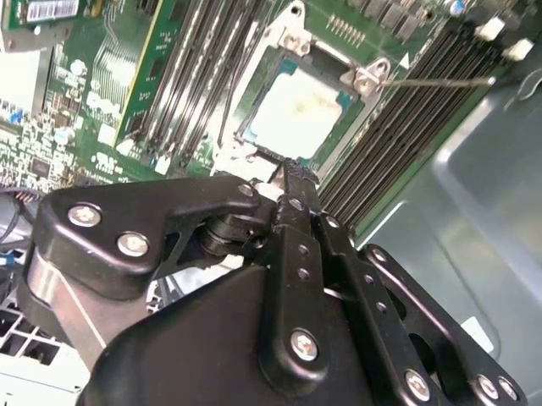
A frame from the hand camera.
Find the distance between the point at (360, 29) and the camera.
Somewhere near 6.9 inches.
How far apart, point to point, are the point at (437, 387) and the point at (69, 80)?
Around 8.7 inches.
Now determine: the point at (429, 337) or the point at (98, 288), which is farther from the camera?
That's the point at (429, 337).
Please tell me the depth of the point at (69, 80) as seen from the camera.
I'd say 7.5 inches.
